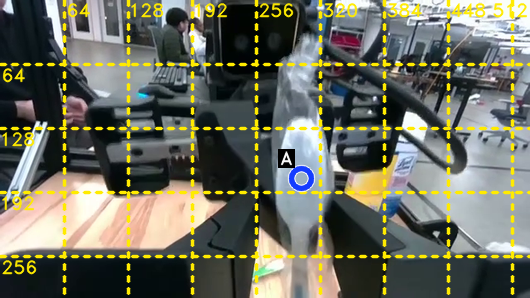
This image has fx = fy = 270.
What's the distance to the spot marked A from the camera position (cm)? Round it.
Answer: about 9 centimeters
